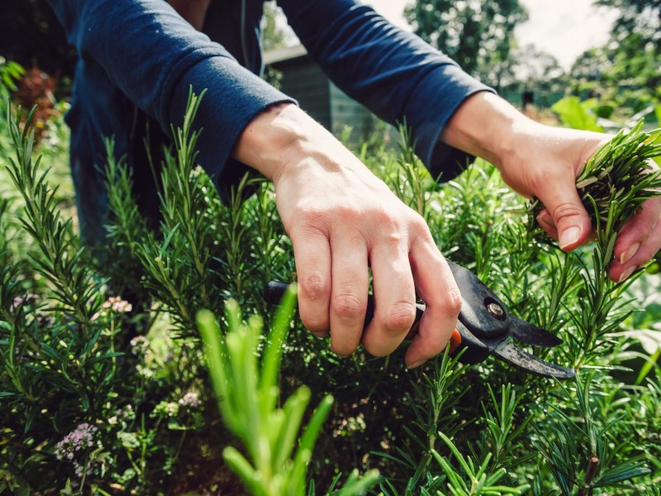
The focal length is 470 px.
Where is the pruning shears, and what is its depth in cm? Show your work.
Pixel: (479, 327)
Endpoints: (268, 283), (573, 369)
Size in pixels = sqrt((573 - 268)^2 + (369 - 283)^2) = 317 px
Physical size ≈ 20.0 cm
Depth = focal length * physical size / size in pixels = 470 * 20.0 / 317 = 29.7 cm
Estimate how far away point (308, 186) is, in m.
0.28
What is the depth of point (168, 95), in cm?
35.5
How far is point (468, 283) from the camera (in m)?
0.31
